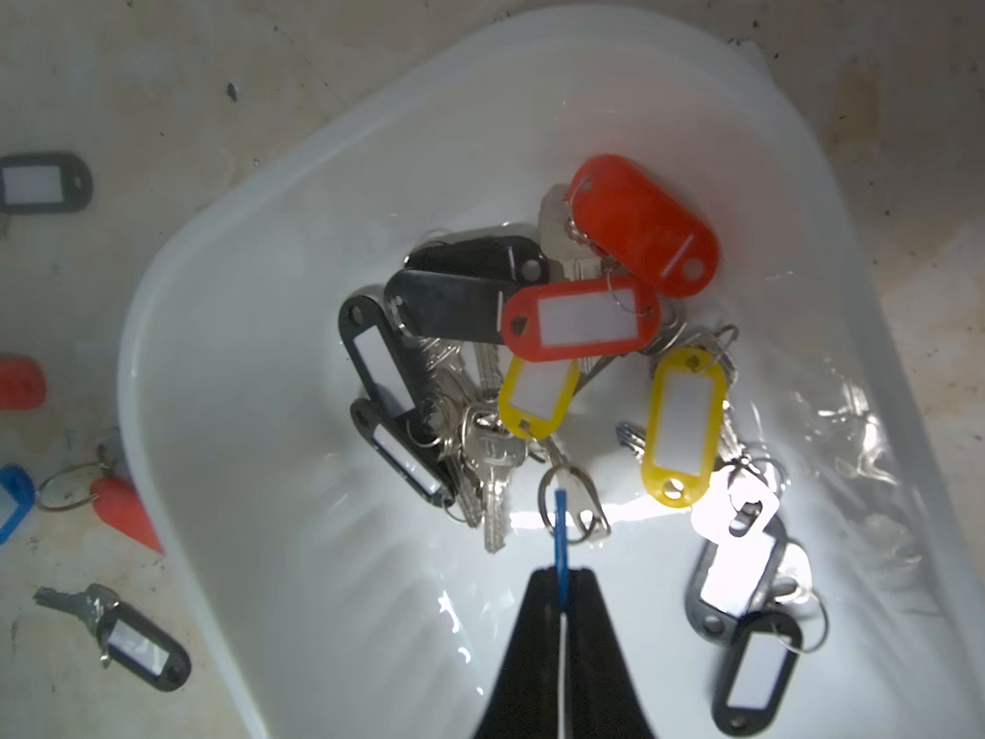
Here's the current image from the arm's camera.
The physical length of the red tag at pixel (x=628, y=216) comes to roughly 0.046 m.
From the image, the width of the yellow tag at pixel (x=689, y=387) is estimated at 0.020 m.
